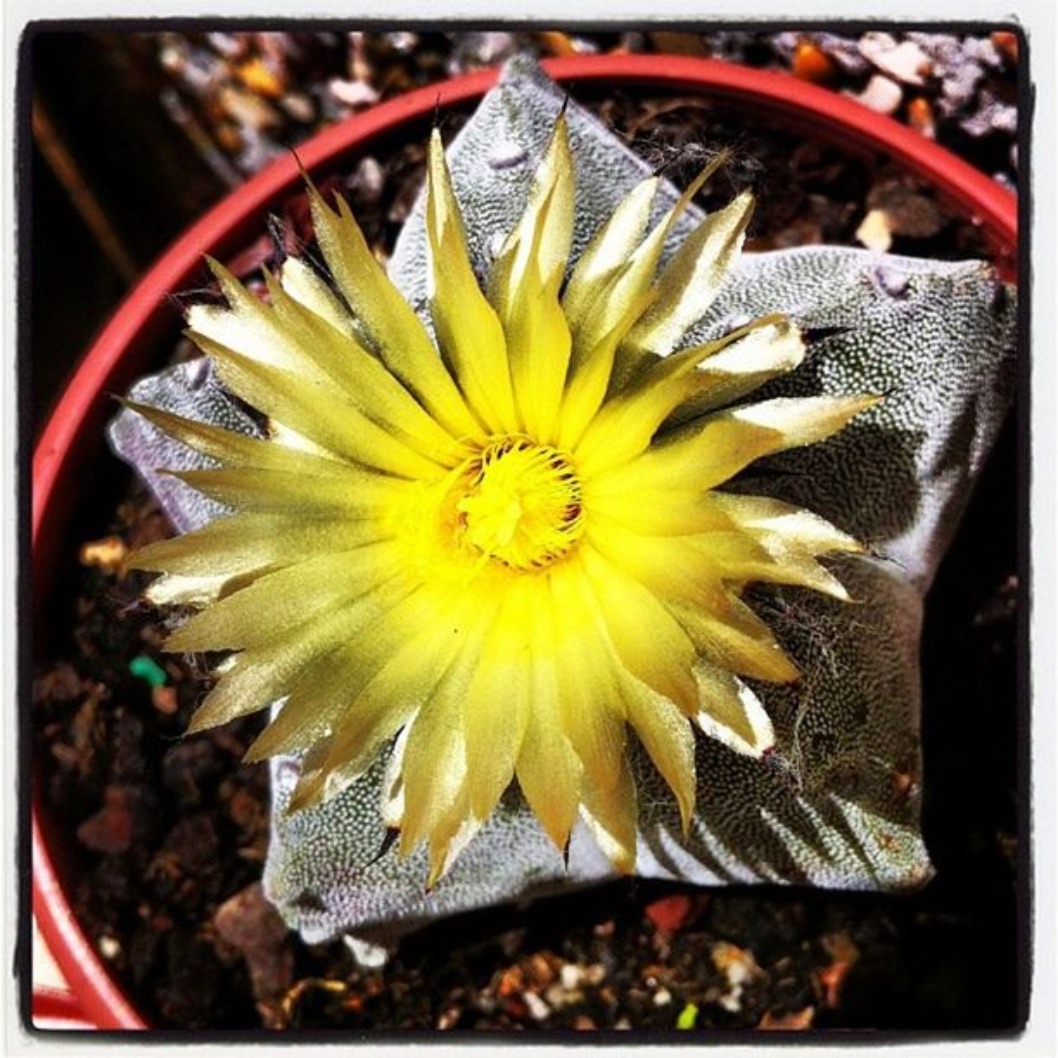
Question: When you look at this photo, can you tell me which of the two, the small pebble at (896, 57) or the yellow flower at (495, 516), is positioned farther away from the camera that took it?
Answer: small pebble

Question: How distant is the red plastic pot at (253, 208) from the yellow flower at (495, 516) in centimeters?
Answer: 8.3

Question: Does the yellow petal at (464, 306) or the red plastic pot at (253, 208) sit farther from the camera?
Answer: red plastic pot

